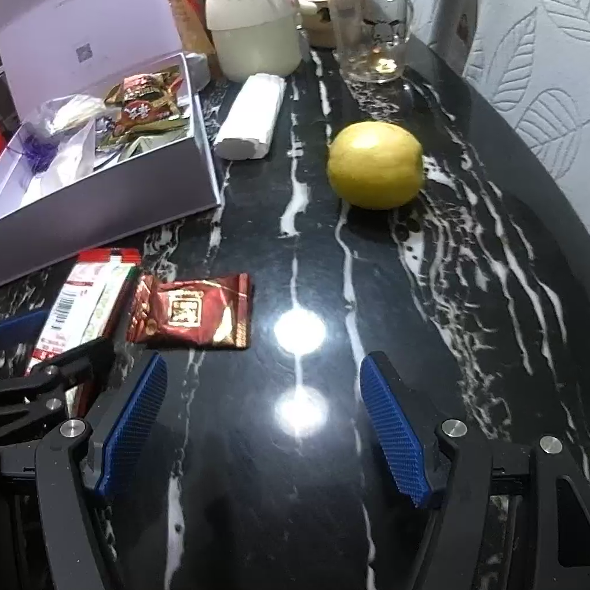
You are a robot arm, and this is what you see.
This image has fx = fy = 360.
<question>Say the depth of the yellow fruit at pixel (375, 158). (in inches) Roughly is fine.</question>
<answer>7 inches</answer>
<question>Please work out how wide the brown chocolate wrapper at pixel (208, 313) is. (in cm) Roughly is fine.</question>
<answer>4 centimetres</answer>
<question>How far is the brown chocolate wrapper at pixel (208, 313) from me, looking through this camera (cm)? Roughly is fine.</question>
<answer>18 centimetres</answer>
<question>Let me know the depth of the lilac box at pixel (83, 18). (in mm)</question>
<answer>304 millimetres</answer>
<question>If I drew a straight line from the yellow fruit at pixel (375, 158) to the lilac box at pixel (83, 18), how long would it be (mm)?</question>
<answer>372 millimetres</answer>
